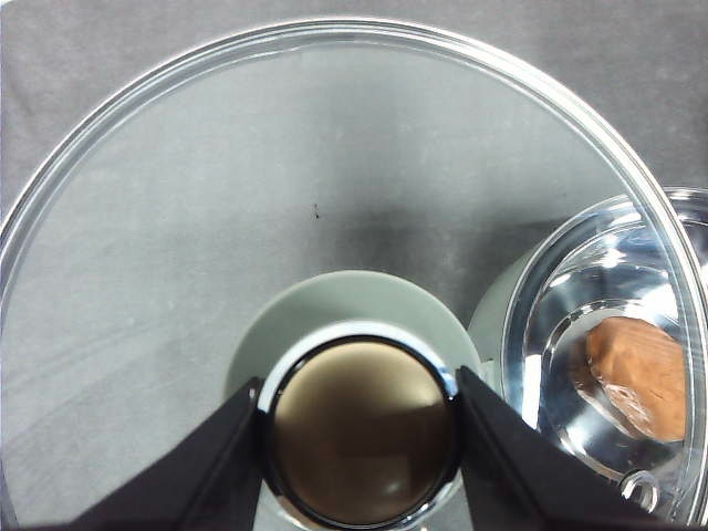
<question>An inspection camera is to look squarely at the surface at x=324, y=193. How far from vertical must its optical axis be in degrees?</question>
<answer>0</answer>
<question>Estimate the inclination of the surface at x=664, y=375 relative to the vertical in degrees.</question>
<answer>84</answer>
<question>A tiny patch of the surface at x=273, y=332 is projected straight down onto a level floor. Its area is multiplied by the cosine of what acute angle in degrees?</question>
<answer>34</answer>
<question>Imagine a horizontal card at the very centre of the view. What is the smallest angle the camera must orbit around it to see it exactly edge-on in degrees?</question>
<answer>72</answer>
